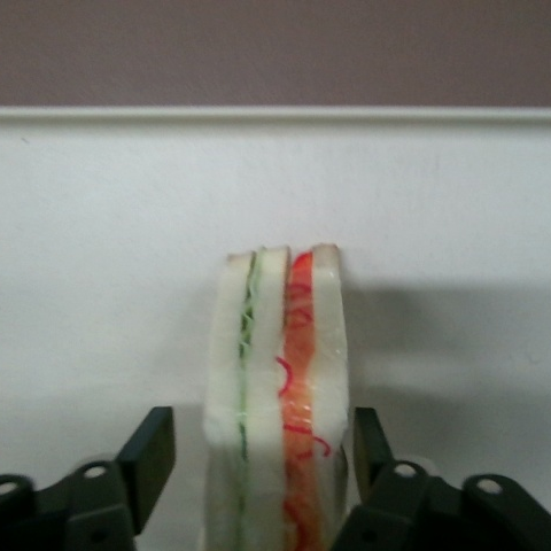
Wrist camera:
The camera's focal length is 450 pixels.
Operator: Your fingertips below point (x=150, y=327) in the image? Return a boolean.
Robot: True.
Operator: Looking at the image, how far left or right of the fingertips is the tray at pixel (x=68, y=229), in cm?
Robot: It's 9.0 cm to the left.
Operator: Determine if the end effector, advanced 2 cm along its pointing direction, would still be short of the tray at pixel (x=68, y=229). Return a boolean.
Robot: true
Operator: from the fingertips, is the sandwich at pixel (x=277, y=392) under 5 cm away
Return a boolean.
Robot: true
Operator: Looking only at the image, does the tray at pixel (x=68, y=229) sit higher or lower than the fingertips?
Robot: In the image, the tray at pixel (x=68, y=229) appears higher than the fingertips.
